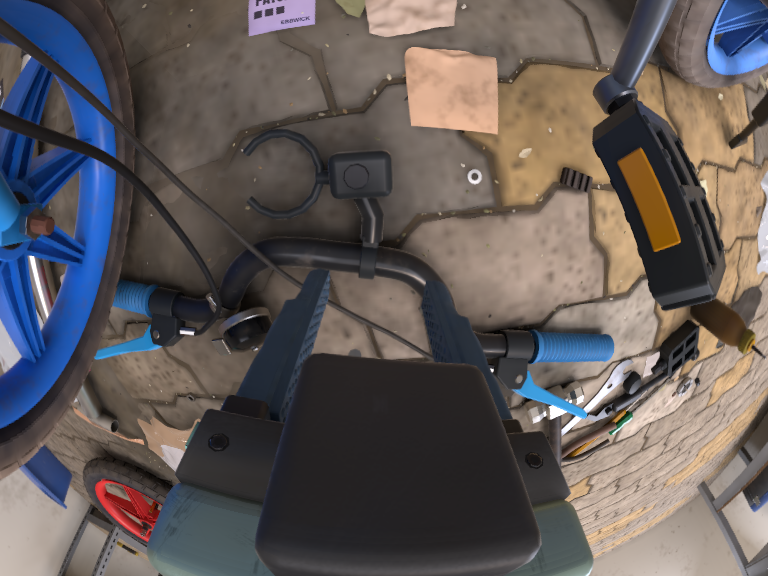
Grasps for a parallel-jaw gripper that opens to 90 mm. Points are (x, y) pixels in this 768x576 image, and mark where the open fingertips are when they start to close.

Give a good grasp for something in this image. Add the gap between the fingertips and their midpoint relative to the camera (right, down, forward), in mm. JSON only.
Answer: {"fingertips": [[568, 200], [578, 158]], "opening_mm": 36, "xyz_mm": [154, -88, 205]}

